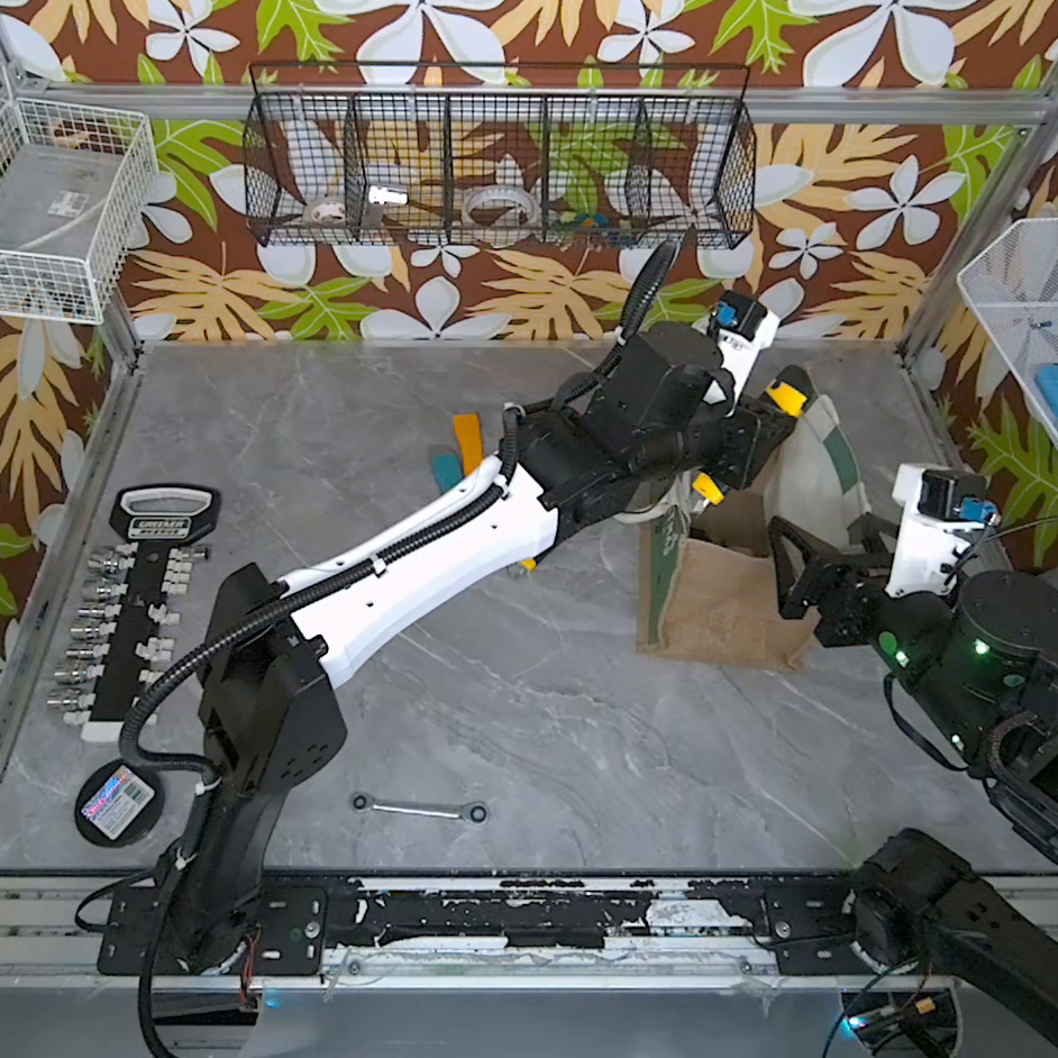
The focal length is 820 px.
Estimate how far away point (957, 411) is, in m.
1.182
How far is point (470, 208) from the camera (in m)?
0.986
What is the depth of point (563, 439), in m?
0.572
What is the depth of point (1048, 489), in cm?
97.3
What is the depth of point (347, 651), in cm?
48.1
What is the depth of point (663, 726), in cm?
87.8
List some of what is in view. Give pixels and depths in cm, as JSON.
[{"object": "black wire basket", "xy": [566, 153], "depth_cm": 97.9}, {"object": "socket set rail", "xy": [151, 525], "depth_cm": 101.3}]
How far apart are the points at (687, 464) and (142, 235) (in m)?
0.830
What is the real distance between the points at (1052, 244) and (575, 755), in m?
0.805
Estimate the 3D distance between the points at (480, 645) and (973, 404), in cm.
75.2
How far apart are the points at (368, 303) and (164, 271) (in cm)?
28.8
